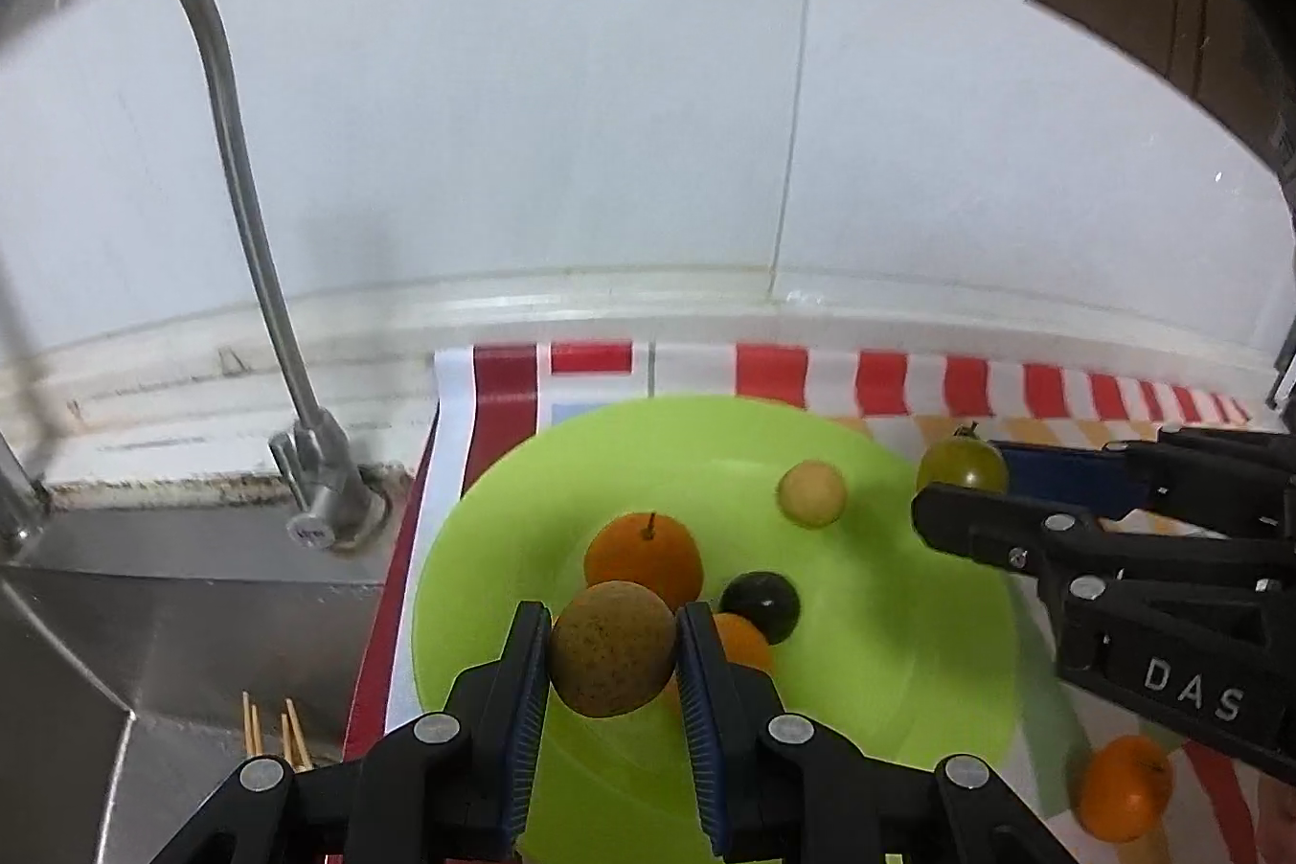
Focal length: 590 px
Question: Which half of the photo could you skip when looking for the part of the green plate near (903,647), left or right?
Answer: Left.

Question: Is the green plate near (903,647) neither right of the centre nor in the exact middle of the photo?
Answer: No.

